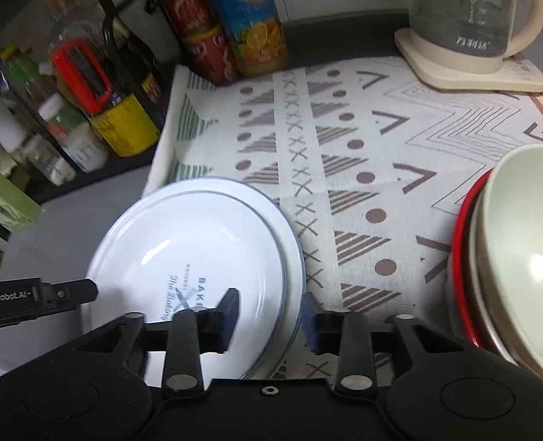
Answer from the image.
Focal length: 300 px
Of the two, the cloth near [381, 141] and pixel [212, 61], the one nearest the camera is the cloth near [381, 141].
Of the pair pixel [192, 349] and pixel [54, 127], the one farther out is pixel [54, 127].
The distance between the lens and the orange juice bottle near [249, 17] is 12 inches.
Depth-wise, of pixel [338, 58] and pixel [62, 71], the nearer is pixel [62, 71].
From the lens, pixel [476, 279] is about 5 inches away.
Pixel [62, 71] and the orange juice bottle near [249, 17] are 9 inches apart.
